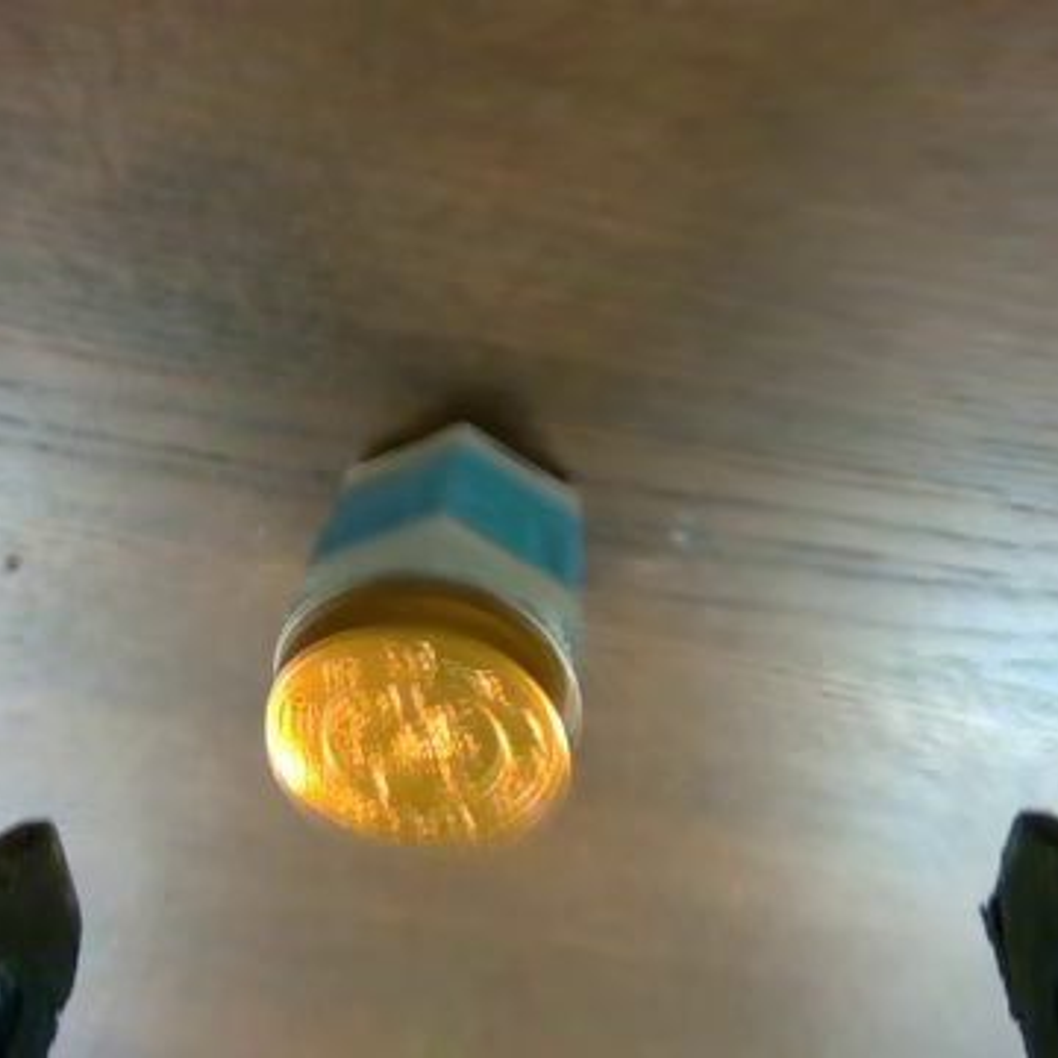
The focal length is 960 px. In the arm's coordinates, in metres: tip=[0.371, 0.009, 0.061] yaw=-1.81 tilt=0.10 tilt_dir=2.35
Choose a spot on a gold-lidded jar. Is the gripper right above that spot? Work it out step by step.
Gold-lidded jar: pixel (427, 689)
Where the gripper would land: (546, 726)
Gap right in the picture ≈ -0.014 m
Gap up in the picture ≈ 0.005 m
Picture right, in the arm's axes = (cos(yaw), sin(yaw)) = (cos(-1.81), sin(-1.81)) = (-0.237, -0.972)
Picture up, in the arm's axes = (-sin(yaw), cos(yaw)) = (0.972, -0.237)
Move = gap right × picture right + gap up × picture up = -0.014 × (-0.237, -0.972) + 0.005 × (0.972, -0.237) = (0.008, 0.012) m
Goal = tip + move = (0.371, 0.009) + (0.008, 0.012) = (0.379, 0.021) m
Length of the move = √(0.008² + 0.012²) = 0.014 m
Lined up (within 0.02 m)? 0.014 < 0.02, so yes
